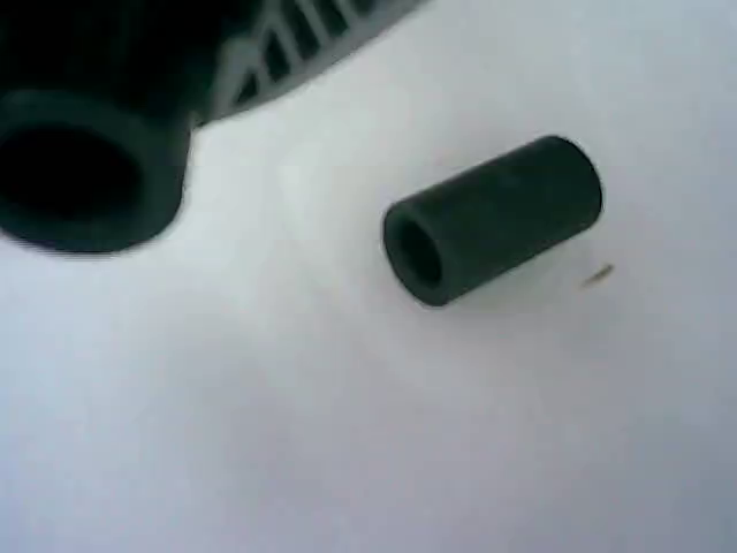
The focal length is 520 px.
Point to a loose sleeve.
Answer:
[495, 220]

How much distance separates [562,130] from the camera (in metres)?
0.168

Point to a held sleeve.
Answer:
(86,173)
